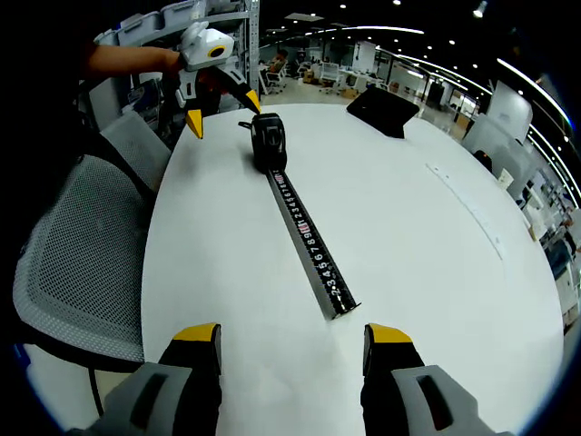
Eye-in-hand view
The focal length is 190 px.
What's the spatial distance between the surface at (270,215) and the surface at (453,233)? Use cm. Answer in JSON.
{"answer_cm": 29.8}

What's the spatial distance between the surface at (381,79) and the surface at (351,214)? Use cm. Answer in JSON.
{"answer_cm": 537.7}

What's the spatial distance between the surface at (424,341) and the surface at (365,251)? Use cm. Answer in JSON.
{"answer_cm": 13.1}

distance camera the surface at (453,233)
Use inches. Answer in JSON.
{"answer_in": 9.5}

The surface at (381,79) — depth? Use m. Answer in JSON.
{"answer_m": 3.378}

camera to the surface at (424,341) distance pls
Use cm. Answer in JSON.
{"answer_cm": 14.6}

